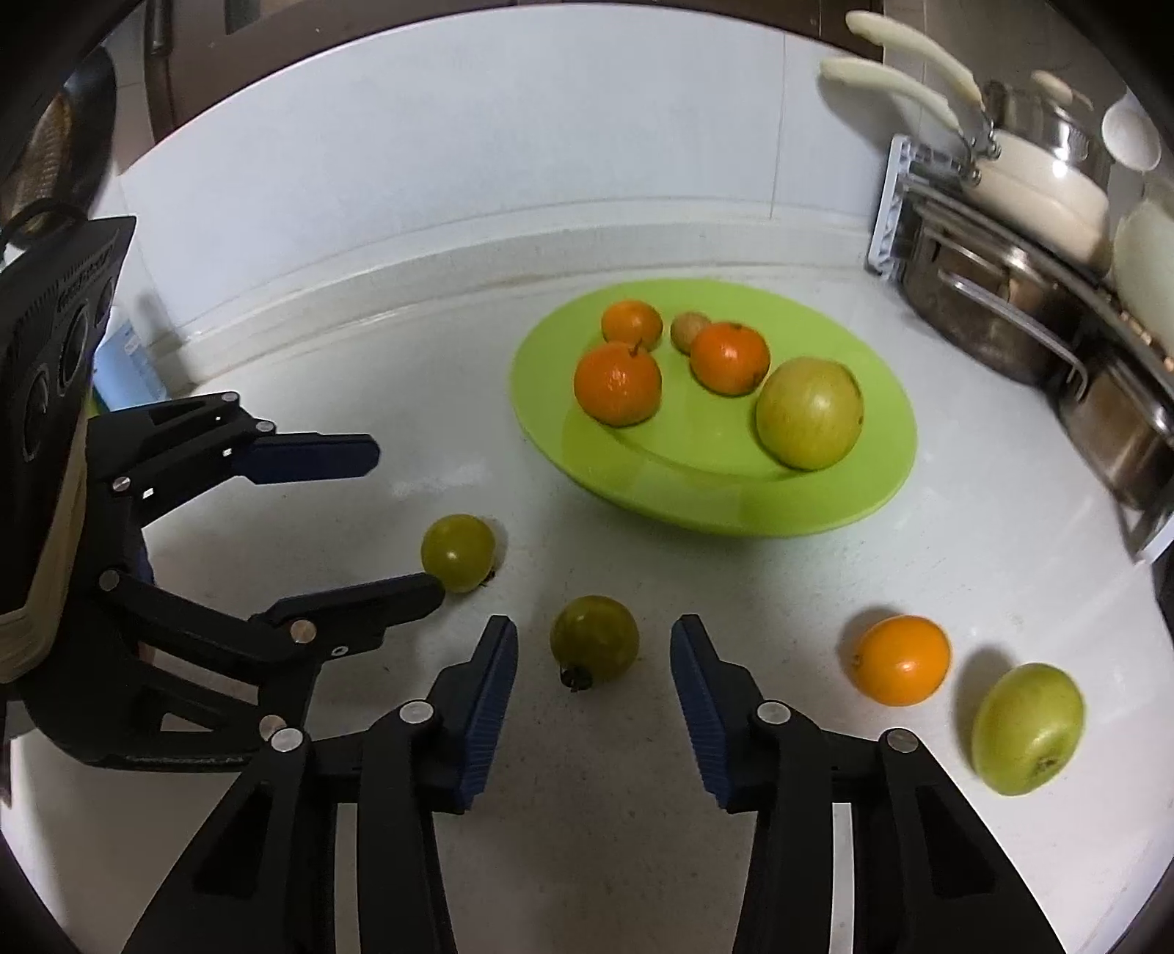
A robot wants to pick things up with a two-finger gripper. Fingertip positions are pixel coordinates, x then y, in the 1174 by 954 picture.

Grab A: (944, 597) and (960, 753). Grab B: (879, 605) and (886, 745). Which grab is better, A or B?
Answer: B

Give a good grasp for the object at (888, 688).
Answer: [[882, 609], [891, 740]]

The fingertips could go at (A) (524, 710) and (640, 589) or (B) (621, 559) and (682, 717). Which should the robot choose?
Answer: A

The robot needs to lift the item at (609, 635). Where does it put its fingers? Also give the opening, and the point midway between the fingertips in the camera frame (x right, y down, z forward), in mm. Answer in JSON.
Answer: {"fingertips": [[520, 655], [668, 641]], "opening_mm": 50, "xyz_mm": [0, 49, 145]}

